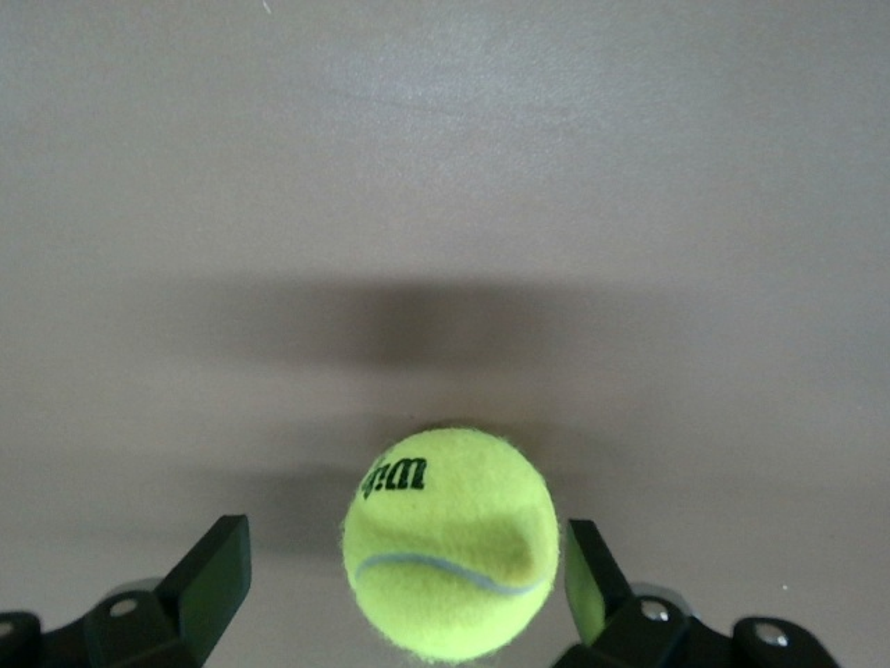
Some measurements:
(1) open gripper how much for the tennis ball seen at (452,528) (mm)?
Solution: 65 mm
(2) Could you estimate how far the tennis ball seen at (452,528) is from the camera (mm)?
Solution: 144 mm
